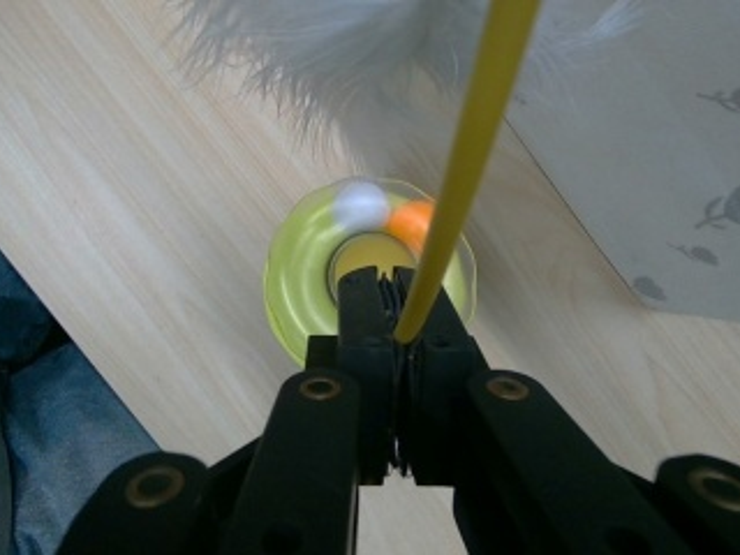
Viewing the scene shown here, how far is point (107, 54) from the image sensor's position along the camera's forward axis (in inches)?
11.00

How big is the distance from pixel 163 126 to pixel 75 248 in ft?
0.285

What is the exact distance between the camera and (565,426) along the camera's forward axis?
0.066 m

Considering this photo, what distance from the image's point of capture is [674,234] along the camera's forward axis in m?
0.233

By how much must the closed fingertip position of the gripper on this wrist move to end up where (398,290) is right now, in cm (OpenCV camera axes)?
(0.5, -0.3, 1.0)

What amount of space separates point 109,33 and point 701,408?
0.413 metres

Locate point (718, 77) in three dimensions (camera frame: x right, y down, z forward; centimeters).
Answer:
(10.8, -6.3, 16.2)

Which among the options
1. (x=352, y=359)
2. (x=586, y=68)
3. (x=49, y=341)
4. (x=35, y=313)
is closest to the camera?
(x=352, y=359)

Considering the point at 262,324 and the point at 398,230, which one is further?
the point at 262,324

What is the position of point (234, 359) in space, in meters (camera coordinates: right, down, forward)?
(-0.078, 0.047, 0.287)

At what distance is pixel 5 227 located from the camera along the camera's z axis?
0.903ft

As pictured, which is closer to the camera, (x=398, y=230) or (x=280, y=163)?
(x=398, y=230)

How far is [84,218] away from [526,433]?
288mm

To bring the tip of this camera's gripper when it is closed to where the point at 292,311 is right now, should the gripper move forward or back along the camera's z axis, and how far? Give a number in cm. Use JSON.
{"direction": "forward", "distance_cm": 6.0}

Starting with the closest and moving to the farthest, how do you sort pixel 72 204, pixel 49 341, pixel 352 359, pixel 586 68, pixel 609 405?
1. pixel 352 359
2. pixel 586 68
3. pixel 72 204
4. pixel 609 405
5. pixel 49 341

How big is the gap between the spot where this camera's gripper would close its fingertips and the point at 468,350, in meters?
0.034

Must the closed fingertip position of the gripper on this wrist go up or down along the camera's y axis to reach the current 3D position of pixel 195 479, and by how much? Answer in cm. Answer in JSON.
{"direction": "down", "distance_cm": 1.7}

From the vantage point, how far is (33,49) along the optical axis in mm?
276

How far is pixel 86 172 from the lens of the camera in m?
0.279

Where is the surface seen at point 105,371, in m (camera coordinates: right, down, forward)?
(-0.153, 0.054, 0.281)

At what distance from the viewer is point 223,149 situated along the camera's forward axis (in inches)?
11.23

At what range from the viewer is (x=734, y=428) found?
0.313 m

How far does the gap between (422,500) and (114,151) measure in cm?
27.1

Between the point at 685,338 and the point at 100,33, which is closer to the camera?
the point at 100,33

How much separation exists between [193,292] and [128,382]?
6.4 centimetres

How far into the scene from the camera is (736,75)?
0.515 ft
